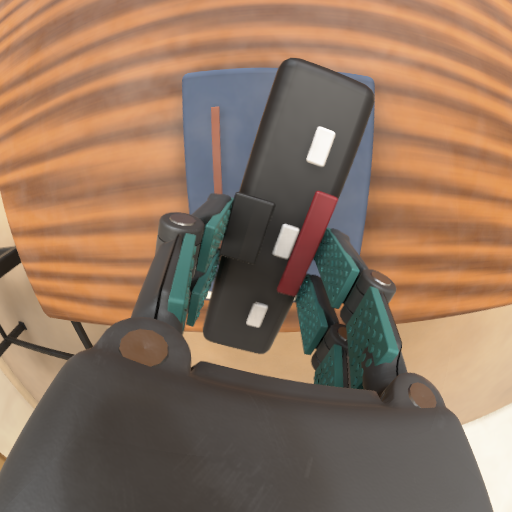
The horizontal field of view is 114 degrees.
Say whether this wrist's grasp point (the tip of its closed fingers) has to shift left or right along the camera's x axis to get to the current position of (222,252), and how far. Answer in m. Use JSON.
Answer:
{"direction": "left", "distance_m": 0.023}

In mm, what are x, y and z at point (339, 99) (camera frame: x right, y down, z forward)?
(38, -71, 98)

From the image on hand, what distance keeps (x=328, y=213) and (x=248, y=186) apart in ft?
0.134

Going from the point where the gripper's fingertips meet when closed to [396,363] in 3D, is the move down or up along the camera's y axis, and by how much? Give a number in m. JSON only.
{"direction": "down", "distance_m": 0.022}

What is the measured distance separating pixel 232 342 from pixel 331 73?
0.166m

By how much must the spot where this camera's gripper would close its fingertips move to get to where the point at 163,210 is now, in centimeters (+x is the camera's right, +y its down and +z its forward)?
(-11.5, -6.0, 16.1)

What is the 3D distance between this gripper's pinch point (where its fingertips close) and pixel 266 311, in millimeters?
36

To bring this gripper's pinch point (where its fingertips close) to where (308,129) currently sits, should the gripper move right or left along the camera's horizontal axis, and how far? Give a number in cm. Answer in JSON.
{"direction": "right", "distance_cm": 1.8}

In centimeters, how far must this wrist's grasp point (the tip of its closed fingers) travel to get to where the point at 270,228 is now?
2.0

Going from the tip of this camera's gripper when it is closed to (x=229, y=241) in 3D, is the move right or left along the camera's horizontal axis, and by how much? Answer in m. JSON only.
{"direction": "left", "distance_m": 0.019}

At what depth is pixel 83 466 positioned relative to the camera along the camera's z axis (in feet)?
0.055

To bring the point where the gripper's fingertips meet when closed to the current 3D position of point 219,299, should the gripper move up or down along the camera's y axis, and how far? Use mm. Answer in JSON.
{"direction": "down", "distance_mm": 20}

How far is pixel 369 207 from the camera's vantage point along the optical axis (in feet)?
0.902

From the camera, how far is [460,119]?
214 millimetres

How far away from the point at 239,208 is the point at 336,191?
1.89 inches

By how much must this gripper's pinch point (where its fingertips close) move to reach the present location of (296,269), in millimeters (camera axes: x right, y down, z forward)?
(16, 1, 6)

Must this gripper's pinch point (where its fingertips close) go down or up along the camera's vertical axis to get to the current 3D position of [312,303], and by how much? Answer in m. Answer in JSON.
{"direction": "down", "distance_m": 0.018}

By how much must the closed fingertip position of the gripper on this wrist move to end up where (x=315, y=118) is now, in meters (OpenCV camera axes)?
(0.021, -0.068, -0.025)

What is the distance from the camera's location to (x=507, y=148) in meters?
0.216

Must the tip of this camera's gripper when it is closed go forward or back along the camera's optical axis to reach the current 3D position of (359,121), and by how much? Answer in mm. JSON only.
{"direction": "back", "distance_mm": 26}
